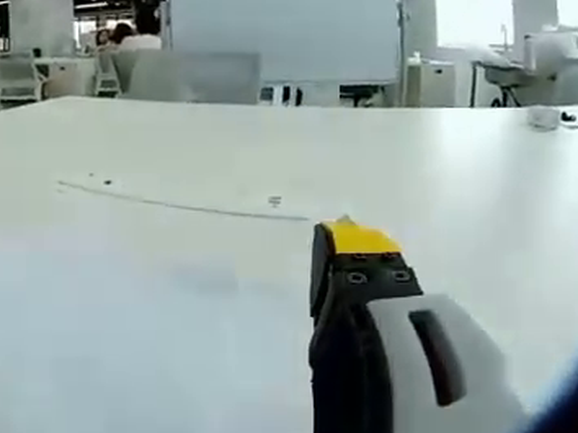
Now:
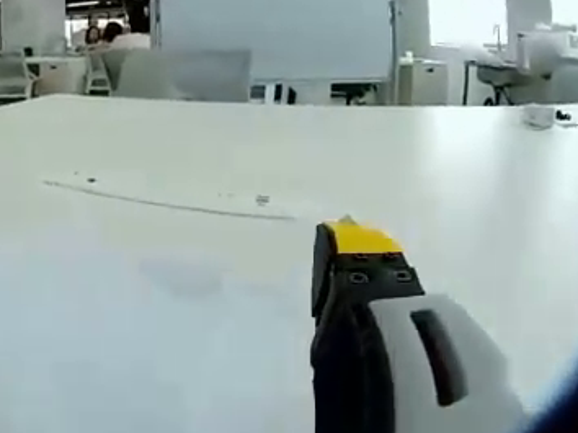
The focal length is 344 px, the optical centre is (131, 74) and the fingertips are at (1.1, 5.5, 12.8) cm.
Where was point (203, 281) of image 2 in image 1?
[209, 281]
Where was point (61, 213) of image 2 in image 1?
[69, 214]
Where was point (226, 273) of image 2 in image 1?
[233, 274]
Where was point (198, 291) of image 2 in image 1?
[204, 292]
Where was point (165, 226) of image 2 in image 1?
[179, 226]
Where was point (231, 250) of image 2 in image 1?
[244, 250]
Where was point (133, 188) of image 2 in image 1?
[146, 190]
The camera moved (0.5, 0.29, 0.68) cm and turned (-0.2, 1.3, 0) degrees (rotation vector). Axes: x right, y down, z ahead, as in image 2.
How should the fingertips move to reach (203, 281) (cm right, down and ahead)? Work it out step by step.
Match in image 1: (209, 281)
Lens distortion: too large to triangulate
Estimated depth ≈ 20.7 cm
Right of the camera ≈ 5.1 cm
Down from the camera ≈ 14.6 cm
Offset = (right, down, depth) − fingertips = (5.1, 14.6, 20.7) − (1.1, 5.5, 12.8) = (4.0, 9.1, 7.9) cm
Is that point where the fingertips would close? no
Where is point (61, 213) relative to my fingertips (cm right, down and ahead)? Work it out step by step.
Match in image 1: (69, 214)
Lens distortion: too large to triangulate
Estimated depth ≈ 31.8 cm
Right of the camera ≈ -7.0 cm
Down from the camera ≈ 13.9 cm
Offset = (right, down, depth) − fingertips = (-7.0, 13.9, 31.8) − (1.1, 5.5, 12.8) = (-8.1, 8.4, 19.0) cm
Is that point where the fingertips would close? no
